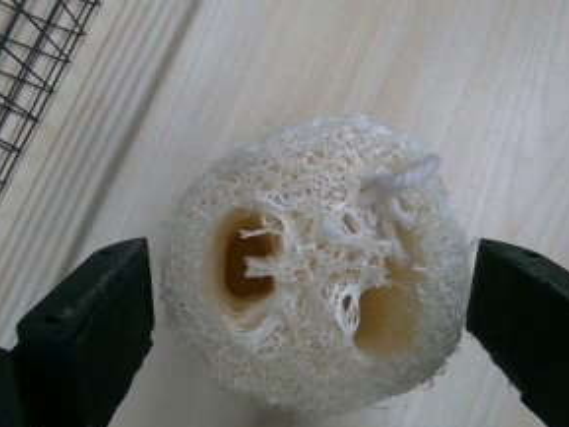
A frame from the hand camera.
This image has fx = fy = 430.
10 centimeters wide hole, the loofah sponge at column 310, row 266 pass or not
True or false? true
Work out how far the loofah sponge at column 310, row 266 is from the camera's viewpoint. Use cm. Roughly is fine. 8 centimeters
